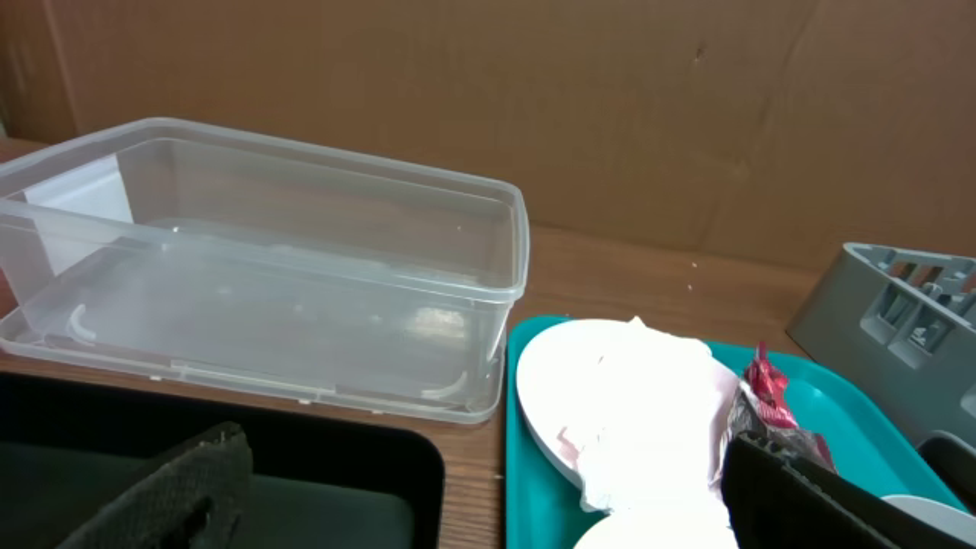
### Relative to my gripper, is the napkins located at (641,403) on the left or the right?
right

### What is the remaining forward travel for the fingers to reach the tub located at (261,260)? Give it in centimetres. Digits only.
16.4

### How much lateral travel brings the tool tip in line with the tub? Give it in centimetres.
11.9 to the left

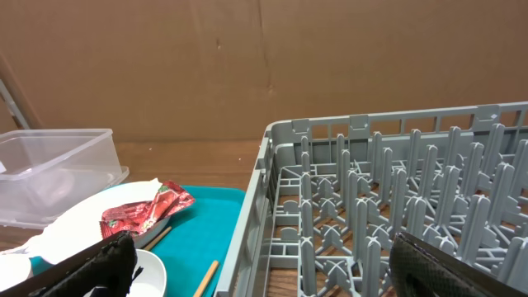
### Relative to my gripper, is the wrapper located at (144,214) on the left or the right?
left

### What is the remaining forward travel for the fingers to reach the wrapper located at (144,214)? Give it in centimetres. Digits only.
22.0

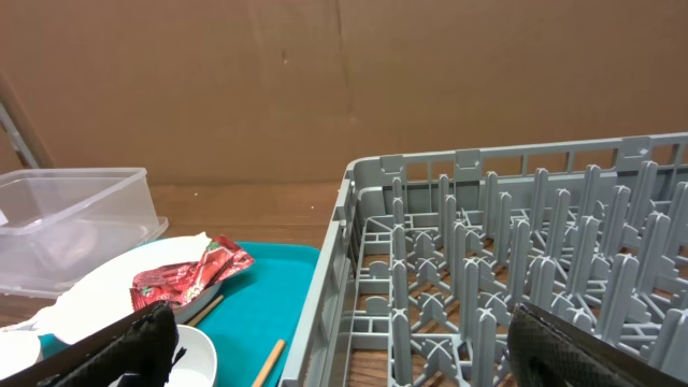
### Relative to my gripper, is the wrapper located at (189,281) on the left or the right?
left

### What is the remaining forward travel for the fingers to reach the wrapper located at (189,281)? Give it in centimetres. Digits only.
21.8

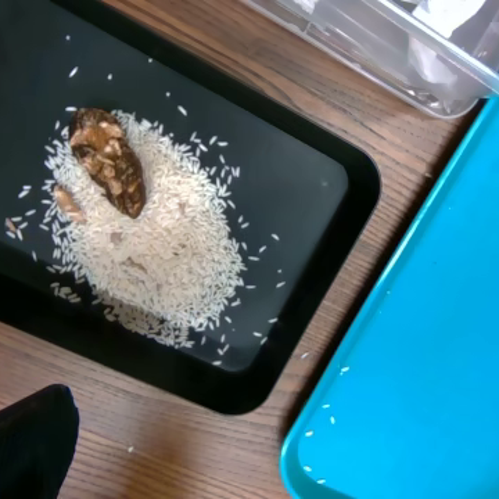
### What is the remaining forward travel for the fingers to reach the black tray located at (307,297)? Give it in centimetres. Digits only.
19.3

